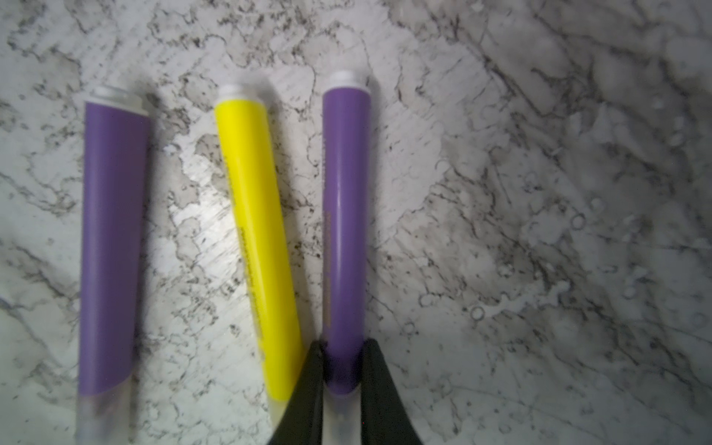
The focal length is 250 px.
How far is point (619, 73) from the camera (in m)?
0.082
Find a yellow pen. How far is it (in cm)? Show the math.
Position in the image: (256, 247)
Edge pixels: (243, 257), (287, 250)
Apparent size = √((287 - 243)² + (257 - 250)²) = 45 px
Actual size ≈ 1.4 cm
Distance = focal length × actual size / apparent size = 250 × 1.4 / 45 = 7.8 cm
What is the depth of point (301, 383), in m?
0.072
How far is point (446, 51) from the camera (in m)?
0.083
